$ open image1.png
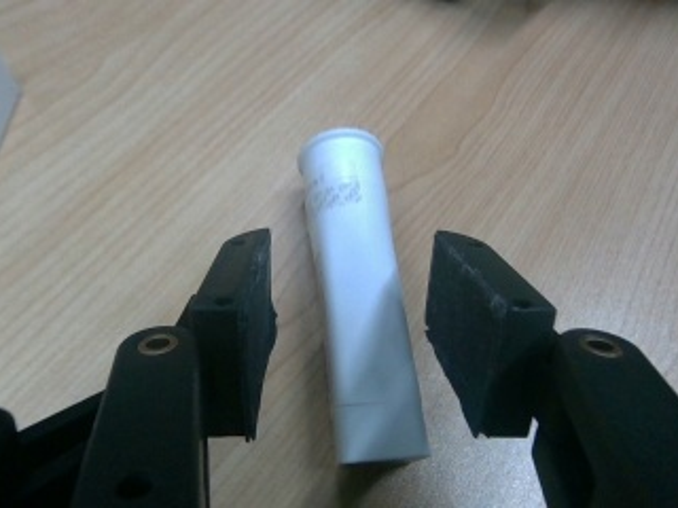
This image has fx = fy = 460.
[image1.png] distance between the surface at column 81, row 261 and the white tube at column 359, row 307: 9 centimeters
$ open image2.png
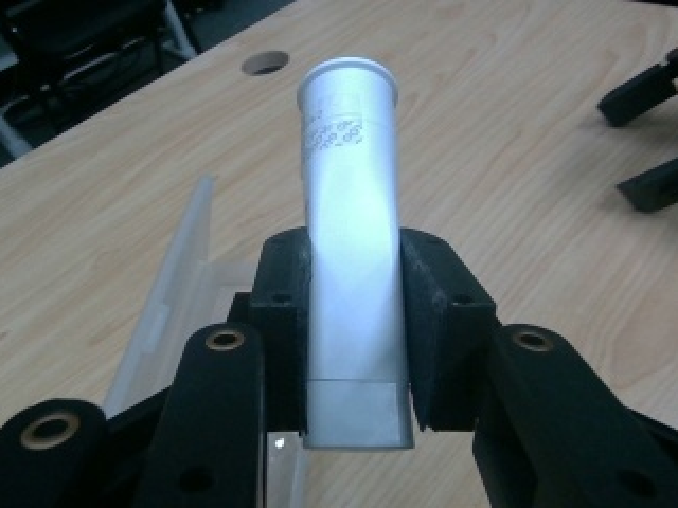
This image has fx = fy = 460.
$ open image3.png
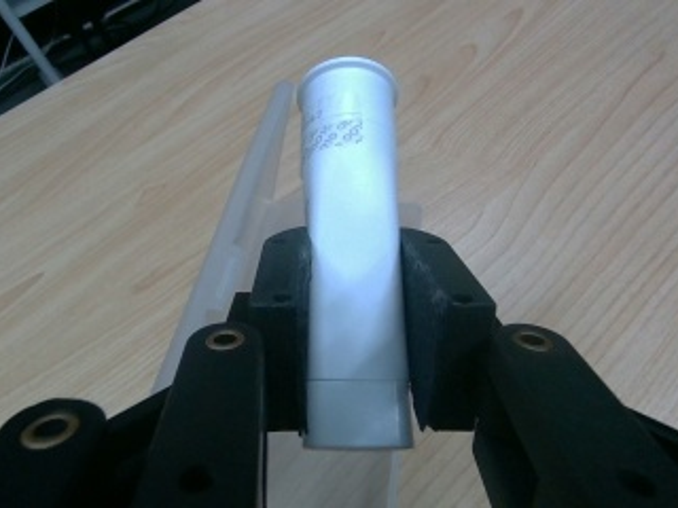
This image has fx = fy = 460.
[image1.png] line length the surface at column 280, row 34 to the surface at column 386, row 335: 16 centimeters
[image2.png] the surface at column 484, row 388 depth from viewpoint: 8 centimeters
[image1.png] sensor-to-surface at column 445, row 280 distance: 9 centimeters
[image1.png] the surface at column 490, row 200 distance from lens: 16 centimeters
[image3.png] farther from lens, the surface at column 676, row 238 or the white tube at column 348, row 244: the surface at column 676, row 238
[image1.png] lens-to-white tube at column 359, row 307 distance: 10 centimeters
